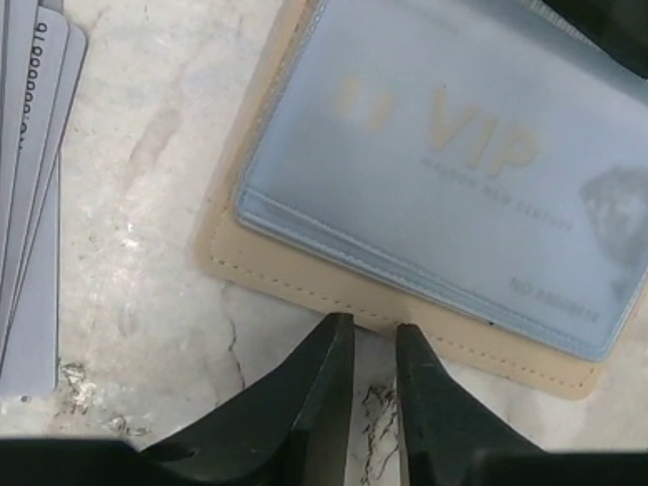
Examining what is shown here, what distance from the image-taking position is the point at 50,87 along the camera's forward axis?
134 mm

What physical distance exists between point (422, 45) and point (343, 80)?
0.018m

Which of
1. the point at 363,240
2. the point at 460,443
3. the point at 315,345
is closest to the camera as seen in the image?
the point at 460,443

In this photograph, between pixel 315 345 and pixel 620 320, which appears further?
pixel 620 320

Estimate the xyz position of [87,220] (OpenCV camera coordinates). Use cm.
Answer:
(-4.9, -0.5, 14.2)

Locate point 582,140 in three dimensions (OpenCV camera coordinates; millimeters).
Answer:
(59, -23, 143)

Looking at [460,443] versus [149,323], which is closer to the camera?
[460,443]

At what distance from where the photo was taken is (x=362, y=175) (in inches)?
5.54

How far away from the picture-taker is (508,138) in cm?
14.1

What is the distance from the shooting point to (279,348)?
152 mm

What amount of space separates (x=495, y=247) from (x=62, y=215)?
0.306 ft

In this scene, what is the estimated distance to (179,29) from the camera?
136mm

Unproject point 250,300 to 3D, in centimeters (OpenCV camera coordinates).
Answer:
(-1.6, 1.3, 14.9)

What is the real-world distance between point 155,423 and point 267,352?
3.0cm

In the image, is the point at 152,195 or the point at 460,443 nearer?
the point at 460,443

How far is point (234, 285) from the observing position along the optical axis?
148mm

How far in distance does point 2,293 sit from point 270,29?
0.254 feet

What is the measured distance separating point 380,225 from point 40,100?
72 mm

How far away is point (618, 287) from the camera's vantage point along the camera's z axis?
15.4 centimetres

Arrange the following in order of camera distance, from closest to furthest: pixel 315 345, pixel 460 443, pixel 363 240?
pixel 460 443, pixel 315 345, pixel 363 240

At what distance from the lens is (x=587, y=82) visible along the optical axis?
0.140m

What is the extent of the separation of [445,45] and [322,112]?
3.0cm

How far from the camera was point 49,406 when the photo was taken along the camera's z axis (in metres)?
0.149
